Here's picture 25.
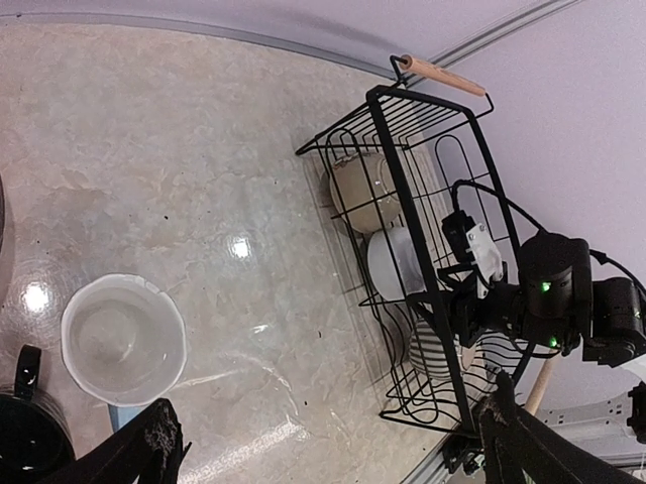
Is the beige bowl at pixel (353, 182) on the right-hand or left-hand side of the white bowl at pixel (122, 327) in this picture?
Right.
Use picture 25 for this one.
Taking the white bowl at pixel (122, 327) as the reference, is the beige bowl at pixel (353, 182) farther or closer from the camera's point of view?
Farther.
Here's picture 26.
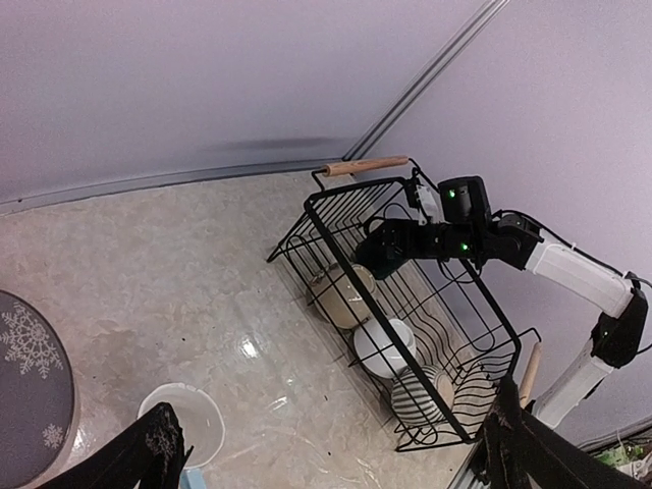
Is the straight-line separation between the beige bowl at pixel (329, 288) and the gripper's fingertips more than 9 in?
Yes.
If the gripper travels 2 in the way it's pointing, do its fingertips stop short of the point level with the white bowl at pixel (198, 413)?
Yes.
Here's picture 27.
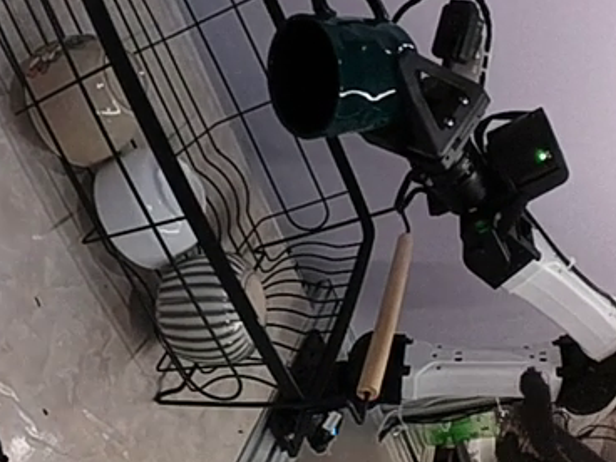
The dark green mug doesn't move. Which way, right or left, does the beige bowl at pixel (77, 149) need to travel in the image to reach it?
Right.
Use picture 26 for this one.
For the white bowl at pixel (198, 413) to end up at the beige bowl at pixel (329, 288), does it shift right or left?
Right.
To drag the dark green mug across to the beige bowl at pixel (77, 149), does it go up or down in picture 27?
Down.
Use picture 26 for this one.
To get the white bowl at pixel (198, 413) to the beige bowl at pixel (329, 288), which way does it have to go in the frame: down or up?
Up.
